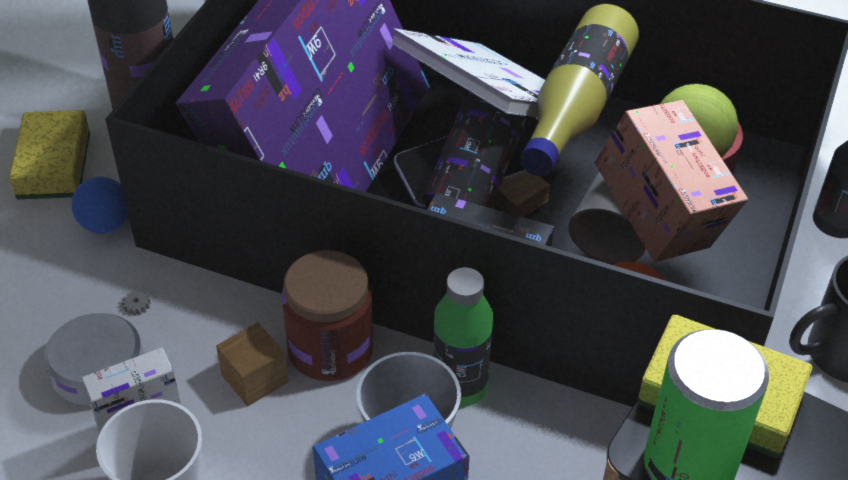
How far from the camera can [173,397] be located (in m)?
1.06

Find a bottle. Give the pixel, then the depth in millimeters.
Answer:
(465,333), 1052 millimeters

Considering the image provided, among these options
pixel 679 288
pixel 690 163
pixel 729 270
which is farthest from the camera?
pixel 729 270

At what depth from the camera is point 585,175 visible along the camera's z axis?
1.32 metres

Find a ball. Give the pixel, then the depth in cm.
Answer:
(99, 205), 122.4 cm

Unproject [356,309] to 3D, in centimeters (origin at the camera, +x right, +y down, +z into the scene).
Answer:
(-5.8, 6.0, 108.7)

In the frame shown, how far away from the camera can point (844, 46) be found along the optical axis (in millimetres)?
1206

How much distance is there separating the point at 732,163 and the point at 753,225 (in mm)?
68

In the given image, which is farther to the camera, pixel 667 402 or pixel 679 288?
pixel 679 288

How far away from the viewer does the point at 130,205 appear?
1207 millimetres

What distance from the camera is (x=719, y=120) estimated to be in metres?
1.14

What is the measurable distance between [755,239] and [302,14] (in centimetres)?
49.9

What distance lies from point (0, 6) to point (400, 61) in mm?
524

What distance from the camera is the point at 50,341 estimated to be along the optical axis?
3.703ft

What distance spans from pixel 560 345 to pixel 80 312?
0.46 meters

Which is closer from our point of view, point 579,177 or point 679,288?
point 679,288

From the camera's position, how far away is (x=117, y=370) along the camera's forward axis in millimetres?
1038

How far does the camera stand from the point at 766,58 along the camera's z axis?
129.5 centimetres

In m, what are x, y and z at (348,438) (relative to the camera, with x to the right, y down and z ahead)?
(-0.055, 0.144, 0.919)
